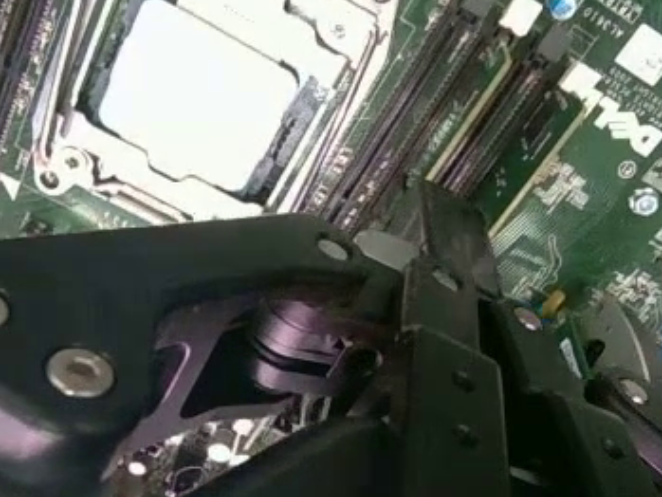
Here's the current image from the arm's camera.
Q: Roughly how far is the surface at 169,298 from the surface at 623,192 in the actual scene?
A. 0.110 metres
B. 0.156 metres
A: B
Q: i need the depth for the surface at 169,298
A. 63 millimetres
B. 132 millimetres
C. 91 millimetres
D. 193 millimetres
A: C
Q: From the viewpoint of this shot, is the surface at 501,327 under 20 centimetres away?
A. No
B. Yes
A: B
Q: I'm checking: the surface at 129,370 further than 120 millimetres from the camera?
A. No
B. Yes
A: A
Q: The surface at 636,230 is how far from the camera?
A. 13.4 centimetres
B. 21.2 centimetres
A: B
